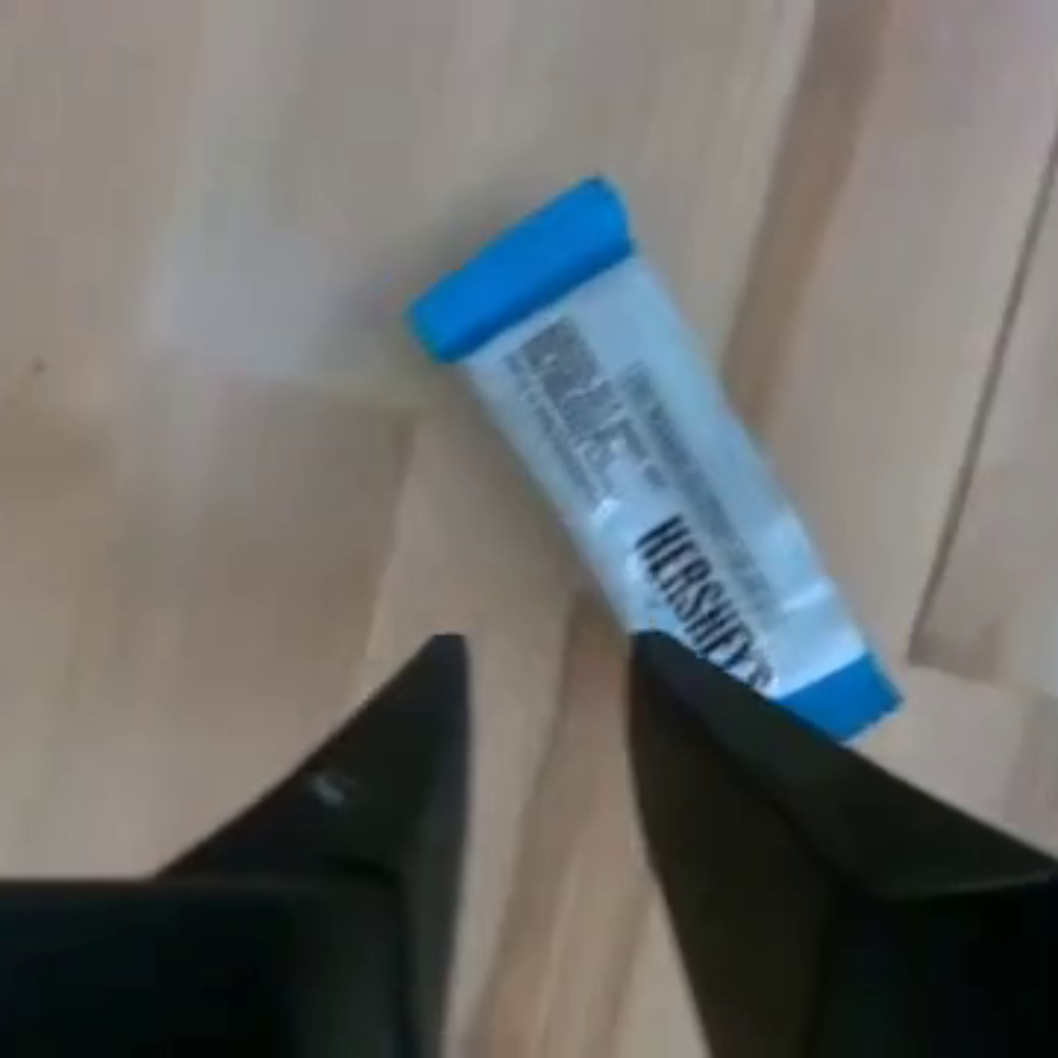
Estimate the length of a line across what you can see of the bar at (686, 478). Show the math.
Actual span ≈ 3.0 cm
Opposite edges: (579, 550), (748, 438)
Span in pixels = sqrt((748 - 579)^2 + (550 - 438)^2) = 203 px
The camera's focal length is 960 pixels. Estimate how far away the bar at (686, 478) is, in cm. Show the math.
Distance from the camera = focal length * actual span / span in pixels = 960 * 3.0 / 203 = 14.2 cm
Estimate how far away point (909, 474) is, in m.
0.16
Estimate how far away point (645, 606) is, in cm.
14.2
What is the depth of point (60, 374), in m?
0.14
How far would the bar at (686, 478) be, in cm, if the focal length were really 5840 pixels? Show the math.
Distance from the camera = focal length * actual span / span in pixels = 5840 * 3.0 / 203 = 86.3 cm
